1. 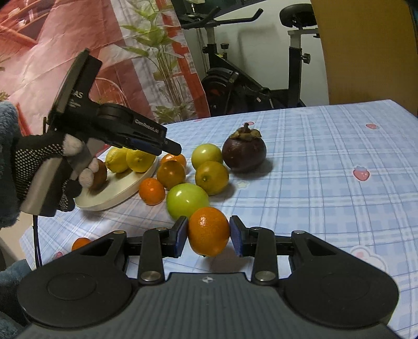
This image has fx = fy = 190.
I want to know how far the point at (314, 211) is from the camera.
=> 181 mm
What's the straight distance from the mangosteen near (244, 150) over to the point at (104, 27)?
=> 1039 mm
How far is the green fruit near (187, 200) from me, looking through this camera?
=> 207 mm
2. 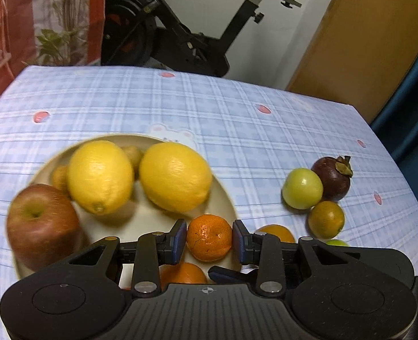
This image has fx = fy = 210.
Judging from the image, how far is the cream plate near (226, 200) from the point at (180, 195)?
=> 47 mm
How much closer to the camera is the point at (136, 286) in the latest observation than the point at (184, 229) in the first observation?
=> 64 mm
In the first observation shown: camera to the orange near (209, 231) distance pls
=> 126 mm
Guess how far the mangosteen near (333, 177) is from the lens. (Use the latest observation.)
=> 222 mm
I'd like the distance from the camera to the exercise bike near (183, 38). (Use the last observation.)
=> 684 mm
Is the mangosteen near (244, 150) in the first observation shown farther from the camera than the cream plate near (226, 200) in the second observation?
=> Yes
